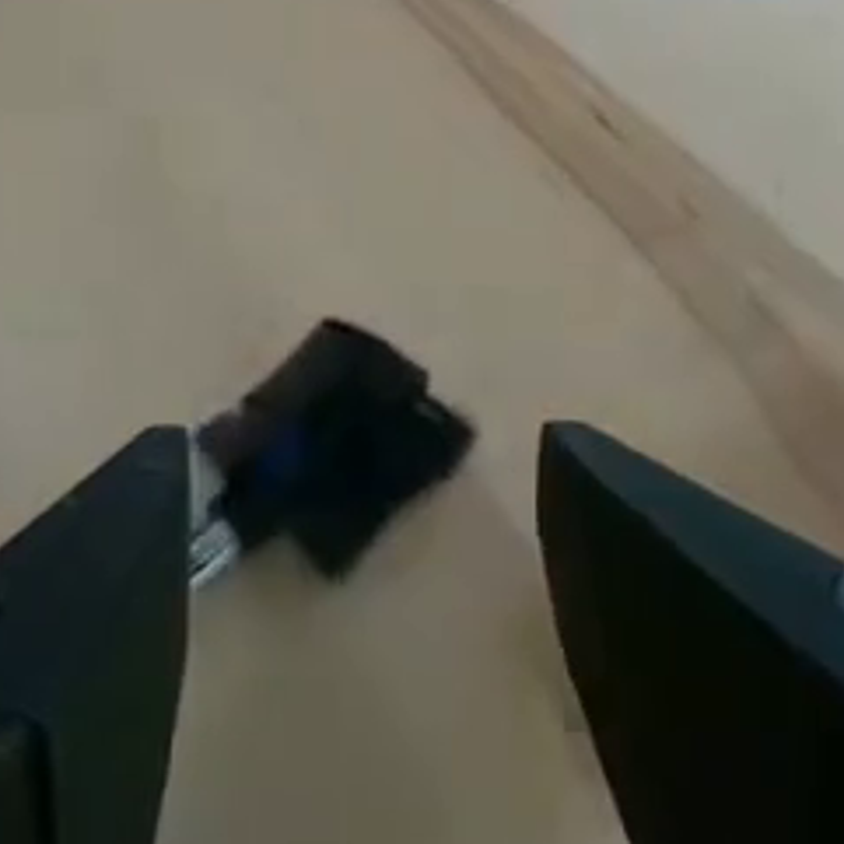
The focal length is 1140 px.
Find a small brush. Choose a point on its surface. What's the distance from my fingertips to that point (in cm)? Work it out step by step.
Where the fingertips would meet: pixel (388, 481), depth ≈ 10.9 cm
Small brush: pixel (341, 439), depth ≈ 12.9 cm
Ahead = object depth − fingertip depth = 12.9 − 10.9 = 2.0 cm
Right of the fingertips ≈ -0.3 cm
Down from the fingertips ≈ -0.1 cm
Total distance = √(ahead² + right² + down²) = √(2.0² + (-0.3)² + (-0.1)²) = 2.0 cm
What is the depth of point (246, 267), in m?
0.144
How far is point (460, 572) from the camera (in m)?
0.126
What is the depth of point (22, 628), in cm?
6.7
